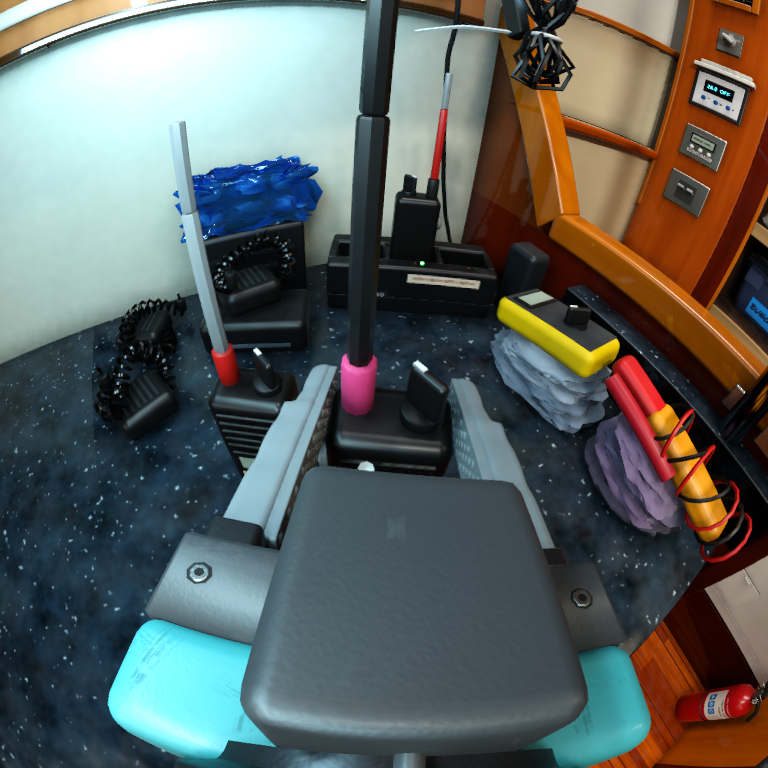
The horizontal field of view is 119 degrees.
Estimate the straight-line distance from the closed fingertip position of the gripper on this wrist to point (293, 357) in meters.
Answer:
0.236

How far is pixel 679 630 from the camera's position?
82.1cm

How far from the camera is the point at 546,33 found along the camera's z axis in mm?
154

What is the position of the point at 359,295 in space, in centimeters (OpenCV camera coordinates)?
(-0.7, -2.5, 10.5)

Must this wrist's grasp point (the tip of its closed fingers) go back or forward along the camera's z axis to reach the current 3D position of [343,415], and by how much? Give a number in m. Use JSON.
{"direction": "back", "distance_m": 0.027}

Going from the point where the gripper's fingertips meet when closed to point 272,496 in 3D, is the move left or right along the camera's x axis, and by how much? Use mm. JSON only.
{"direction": "left", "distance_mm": 31}

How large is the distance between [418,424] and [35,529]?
0.355 m

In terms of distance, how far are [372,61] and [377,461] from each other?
0.126m

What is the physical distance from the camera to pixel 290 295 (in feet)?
1.274

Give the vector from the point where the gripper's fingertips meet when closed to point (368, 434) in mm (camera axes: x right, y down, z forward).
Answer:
(-10, 16, -33)

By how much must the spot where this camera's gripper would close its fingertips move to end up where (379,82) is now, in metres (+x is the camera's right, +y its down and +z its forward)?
(-0.005, -0.068, -0.106)

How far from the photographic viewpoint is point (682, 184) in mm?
589

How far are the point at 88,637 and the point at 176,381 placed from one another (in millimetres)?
261

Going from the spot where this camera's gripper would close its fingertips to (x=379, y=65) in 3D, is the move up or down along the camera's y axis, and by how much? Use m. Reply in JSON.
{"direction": "up", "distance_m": 0.071}

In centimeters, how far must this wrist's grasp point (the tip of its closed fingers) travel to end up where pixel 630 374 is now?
22.8

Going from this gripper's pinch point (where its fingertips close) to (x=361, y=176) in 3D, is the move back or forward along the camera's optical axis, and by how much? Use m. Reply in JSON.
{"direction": "back", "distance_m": 0.089}

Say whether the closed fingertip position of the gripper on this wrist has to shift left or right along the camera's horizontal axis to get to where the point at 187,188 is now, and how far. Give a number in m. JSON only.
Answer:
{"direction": "left", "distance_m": 0.083}

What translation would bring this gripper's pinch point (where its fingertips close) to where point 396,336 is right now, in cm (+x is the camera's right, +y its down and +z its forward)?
(1.0, -5.6, 24.7)

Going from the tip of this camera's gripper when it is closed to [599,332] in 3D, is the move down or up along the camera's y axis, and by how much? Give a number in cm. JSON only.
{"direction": "up", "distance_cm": 5.2}

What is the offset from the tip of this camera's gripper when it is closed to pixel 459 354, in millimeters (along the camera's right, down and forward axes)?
(80, -35, 236)
